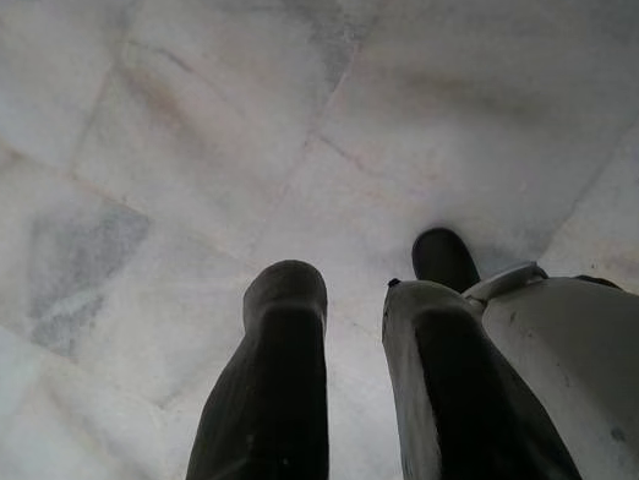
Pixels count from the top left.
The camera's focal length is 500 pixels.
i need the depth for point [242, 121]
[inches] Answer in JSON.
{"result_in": 25.4}
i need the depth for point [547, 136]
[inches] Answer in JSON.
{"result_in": 23.5}
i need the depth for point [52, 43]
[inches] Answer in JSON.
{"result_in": 26.3}
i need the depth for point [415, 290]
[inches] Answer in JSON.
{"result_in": 3.4}
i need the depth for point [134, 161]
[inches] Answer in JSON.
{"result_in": 26.4}
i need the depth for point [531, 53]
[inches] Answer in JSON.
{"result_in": 23.2}
